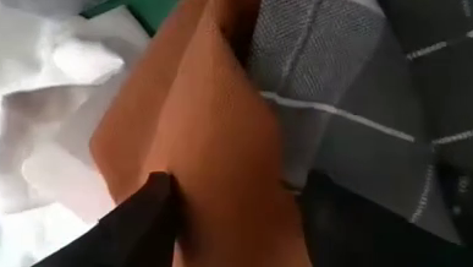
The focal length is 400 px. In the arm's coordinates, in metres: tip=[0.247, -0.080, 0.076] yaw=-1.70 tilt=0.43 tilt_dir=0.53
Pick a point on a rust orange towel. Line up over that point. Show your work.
Rust orange towel: pixel (227, 145)
Spot straight below the gripper: (237, 193)
Error right in the image ~ 0.000 m
Error up in the image ~ 0.014 m
Image right, in the arm's axes = (cos(yaw), sin(yaw)) = (cos(-1.70), sin(-1.70)) = (-0.129, -0.992)
Image up, in the arm's axes = (-sin(yaw), cos(yaw)) = (0.992, -0.129)
Move = error right * image right + error up * image up = 0.000 * (-0.129, -0.992) + 0.014 * (0.992, -0.129) = (0.014, -0.002) m
New position = tip + move = (0.247, -0.080) + (0.014, -0.002) = (0.261, -0.082) m
Distance to move = sqrt(0.014**2 + (-0.002)**2) = 0.014 m
Already lined up (within 0.02 m)? 0.014 < 0.02, so yes
